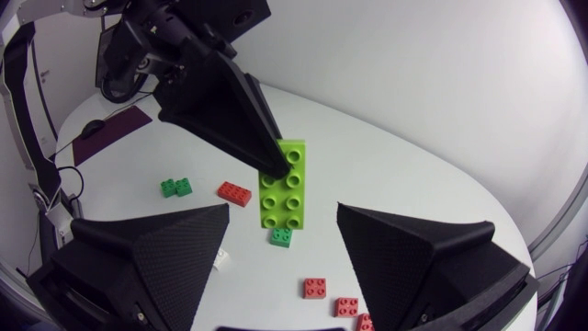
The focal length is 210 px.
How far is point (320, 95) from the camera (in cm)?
81.4
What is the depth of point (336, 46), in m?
0.665
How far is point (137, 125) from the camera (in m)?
0.611
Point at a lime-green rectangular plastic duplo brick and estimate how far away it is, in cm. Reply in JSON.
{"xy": [286, 199], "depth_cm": 13.6}
